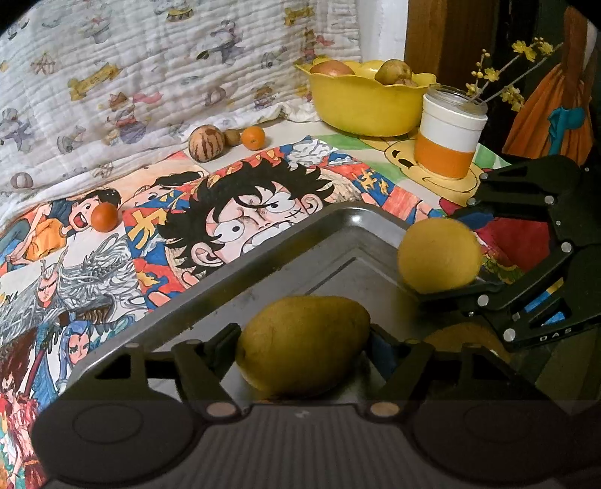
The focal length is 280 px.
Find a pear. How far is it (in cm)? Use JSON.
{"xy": [304, 344], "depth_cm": 11.7}
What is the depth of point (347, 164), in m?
0.31
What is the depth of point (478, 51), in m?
0.36
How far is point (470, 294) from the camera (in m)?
0.14
